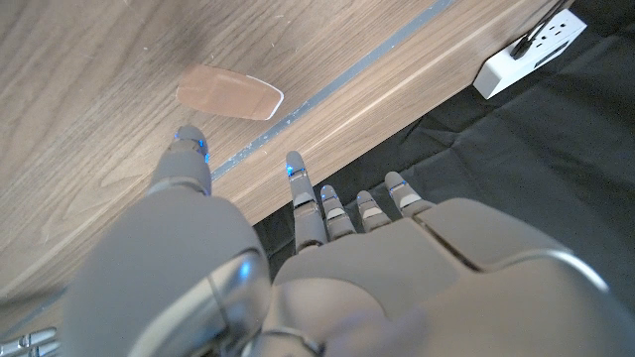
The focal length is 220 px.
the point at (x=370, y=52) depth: 0.251 m
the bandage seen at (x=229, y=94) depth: 0.210 m
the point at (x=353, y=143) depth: 0.434 m
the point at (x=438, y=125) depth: 0.486 m
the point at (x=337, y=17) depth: 0.197 m
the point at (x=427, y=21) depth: 0.251 m
